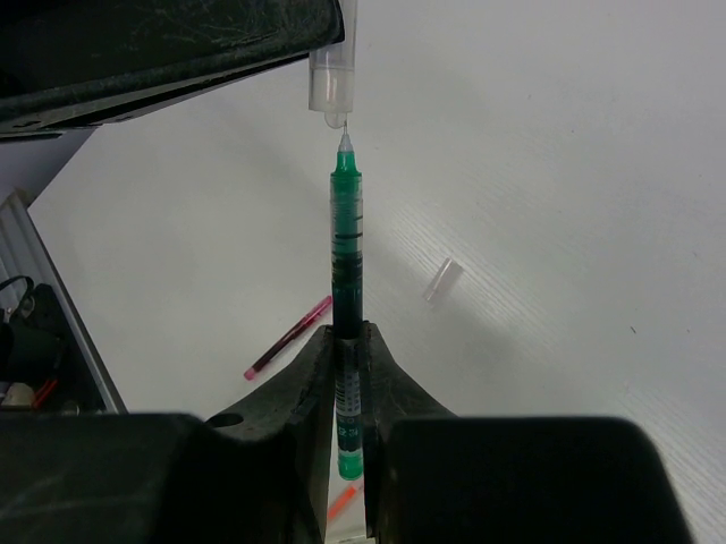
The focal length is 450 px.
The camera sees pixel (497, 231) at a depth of 36.3 cm.
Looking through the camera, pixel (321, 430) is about 9.6 cm away.
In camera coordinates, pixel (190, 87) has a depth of 11.9 cm.
